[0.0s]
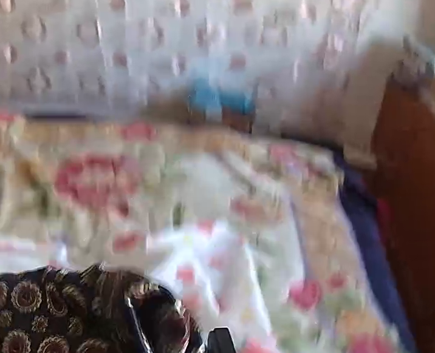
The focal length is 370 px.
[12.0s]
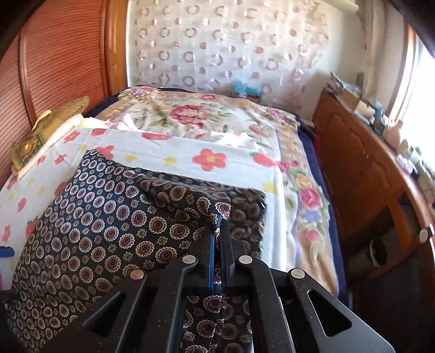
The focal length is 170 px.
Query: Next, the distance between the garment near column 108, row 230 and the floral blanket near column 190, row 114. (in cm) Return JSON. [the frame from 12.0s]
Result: {"result_cm": 92}
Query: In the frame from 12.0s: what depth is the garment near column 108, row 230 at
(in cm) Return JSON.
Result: {"result_cm": 14}
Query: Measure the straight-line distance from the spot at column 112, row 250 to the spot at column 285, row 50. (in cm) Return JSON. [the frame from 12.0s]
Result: {"result_cm": 196}
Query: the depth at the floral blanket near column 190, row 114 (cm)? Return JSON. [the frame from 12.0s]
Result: {"result_cm": 93}
